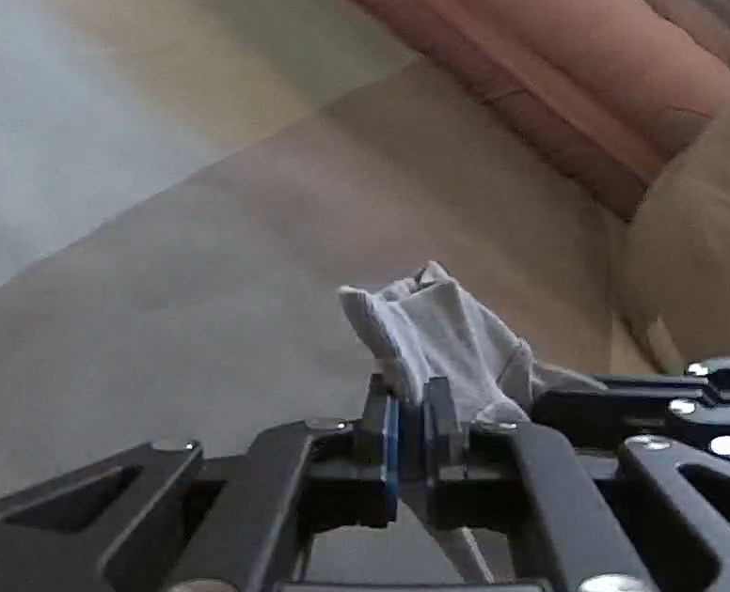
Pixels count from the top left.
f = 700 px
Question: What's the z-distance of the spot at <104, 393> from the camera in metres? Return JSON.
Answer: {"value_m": 0.194}

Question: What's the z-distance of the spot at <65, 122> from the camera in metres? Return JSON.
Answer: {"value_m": 0.266}

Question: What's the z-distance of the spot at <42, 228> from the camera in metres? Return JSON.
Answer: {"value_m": 0.221}

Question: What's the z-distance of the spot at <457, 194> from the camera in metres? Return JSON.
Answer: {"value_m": 0.458}

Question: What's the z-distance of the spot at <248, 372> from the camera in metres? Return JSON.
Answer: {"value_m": 0.235}

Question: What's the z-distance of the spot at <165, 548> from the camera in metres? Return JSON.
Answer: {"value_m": 0.079}

